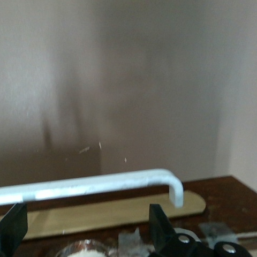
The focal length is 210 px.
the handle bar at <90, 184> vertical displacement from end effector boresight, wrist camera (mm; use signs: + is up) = 21
